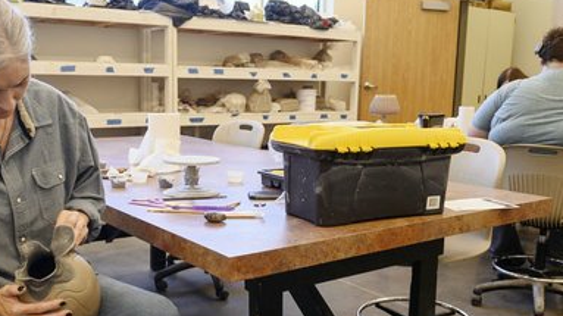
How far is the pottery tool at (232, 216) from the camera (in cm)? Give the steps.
Edges: (203, 217), (262, 217)
Real size parallel to the image plane ≈ 14.6 cm
Size in pixels = 262 - 203 = 59 px
Focal length ≈ 680 px
Distance from the camera = focal length · real size / size in pixels = 680 · 14.6 / 59 = 168.3 cm
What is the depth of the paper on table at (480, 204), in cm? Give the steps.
Edges: (444, 209), (515, 205)
Real size parallel to the image plane ≈ 20.8 cm
Size in pixels = √((515 - 444)² + (209 - 205)²) = 71 px
Distance from the camera = focal length · real size / size in pixels = 680 · 20.8 / 71 = 199.2 cm
